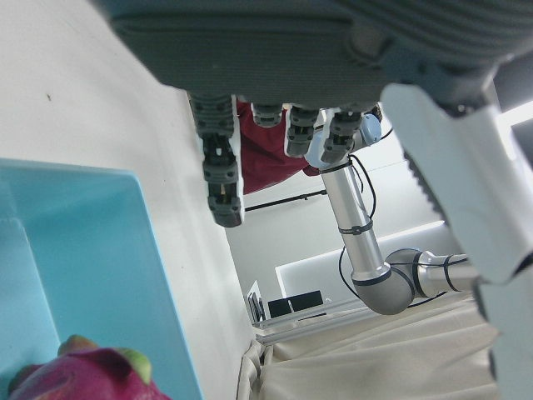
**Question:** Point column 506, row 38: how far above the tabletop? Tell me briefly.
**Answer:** It's 25.5 cm up.

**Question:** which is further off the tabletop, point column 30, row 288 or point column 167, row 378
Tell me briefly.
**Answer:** Point column 167, row 378 is higher.

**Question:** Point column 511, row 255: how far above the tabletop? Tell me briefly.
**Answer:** It's 25.2 cm up.

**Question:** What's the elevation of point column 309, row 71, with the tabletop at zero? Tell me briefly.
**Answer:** Its height is 22.4 cm.

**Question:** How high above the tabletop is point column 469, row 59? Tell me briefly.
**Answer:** It's 24.9 cm up.

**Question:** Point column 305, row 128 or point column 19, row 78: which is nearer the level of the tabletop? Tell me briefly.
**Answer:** It's point column 19, row 78.

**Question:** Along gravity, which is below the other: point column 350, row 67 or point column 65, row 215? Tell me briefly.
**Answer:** It's point column 65, row 215.

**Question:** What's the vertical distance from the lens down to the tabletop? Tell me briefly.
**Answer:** It's 20.8 cm up.

